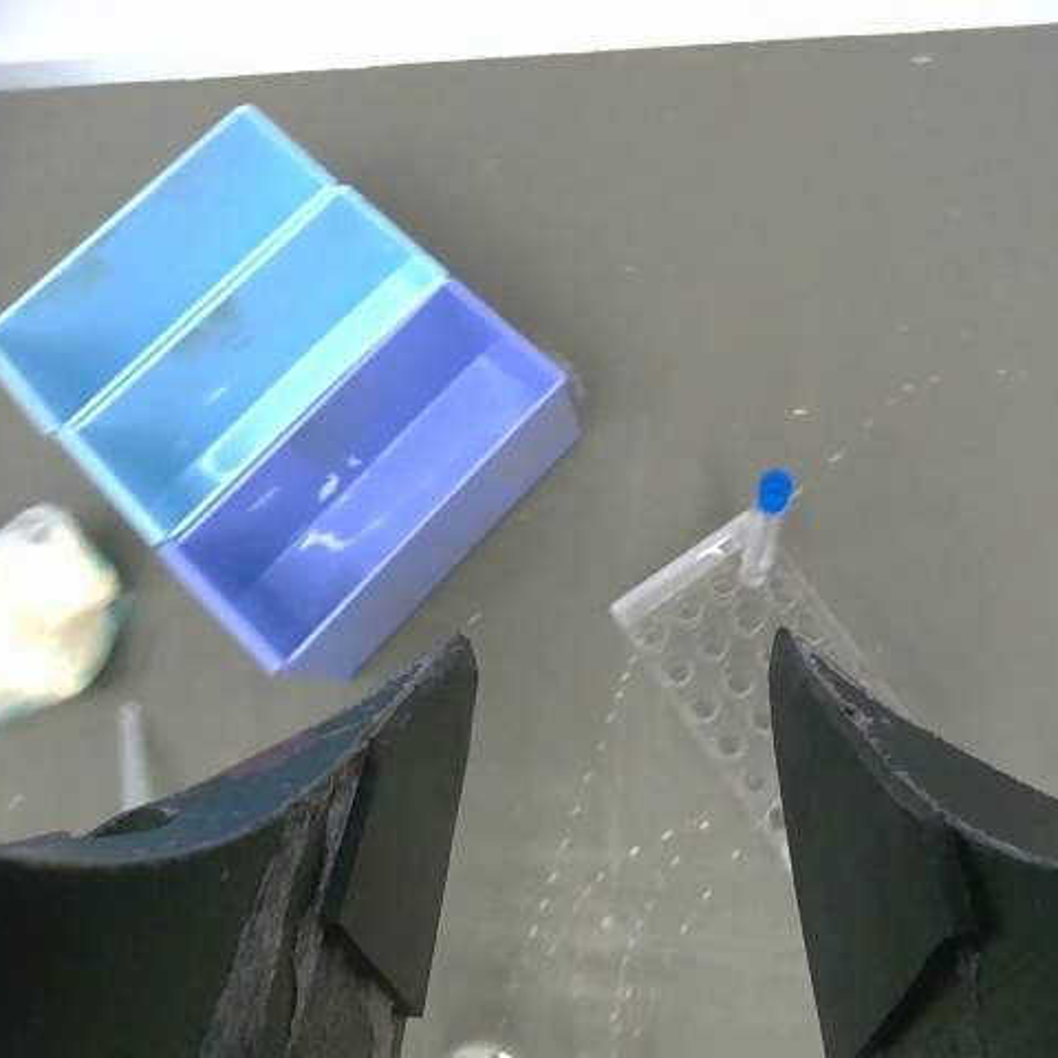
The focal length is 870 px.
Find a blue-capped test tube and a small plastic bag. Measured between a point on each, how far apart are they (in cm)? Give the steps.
Blue-capped test tube: pixel (772, 490), depth ≈ 32.1 cm
Small plastic bag: pixel (38, 607), depth ≈ 39.9 cm
Offset in the image plane ≈ 33.4 cm
Depth offset = 39.9 − 32.1 = 7.8 cm
Straight-line distance = √(offset in the image plane² + depth offset²) = √(33.4² + 7.8²) = 34.3 cm
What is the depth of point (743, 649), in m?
0.40
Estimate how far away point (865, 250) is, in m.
0.45
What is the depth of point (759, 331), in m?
0.44
